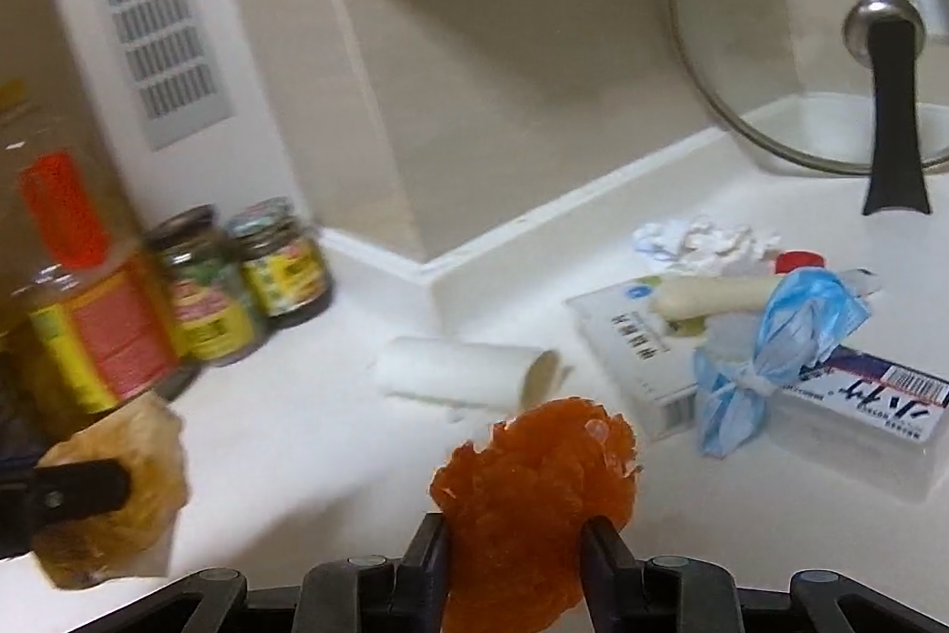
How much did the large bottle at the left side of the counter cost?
The photo does not show what the bottle cost, so its price cannot be determined.
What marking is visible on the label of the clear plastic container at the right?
The label bears a barcode made up of thin dark lines, along with printed characters.
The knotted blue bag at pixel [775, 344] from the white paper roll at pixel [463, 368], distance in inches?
~6.9 inches
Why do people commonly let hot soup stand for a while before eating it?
They let it cool so that it does not burn the mouth.
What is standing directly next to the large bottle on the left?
Two small jars with dark contents
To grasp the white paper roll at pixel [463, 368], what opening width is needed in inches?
~1.5 inches
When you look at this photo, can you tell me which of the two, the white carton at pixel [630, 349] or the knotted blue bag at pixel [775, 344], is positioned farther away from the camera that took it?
the white carton
